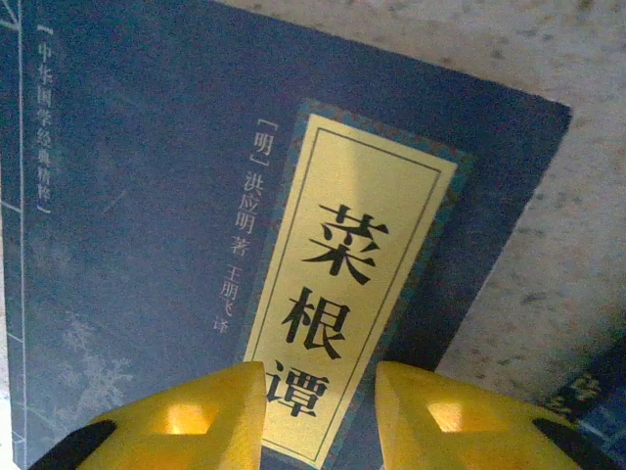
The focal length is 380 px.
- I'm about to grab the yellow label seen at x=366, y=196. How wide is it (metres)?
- I'd say 0.029 metres.
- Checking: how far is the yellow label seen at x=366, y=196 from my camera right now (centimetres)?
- 7.8 centimetres.
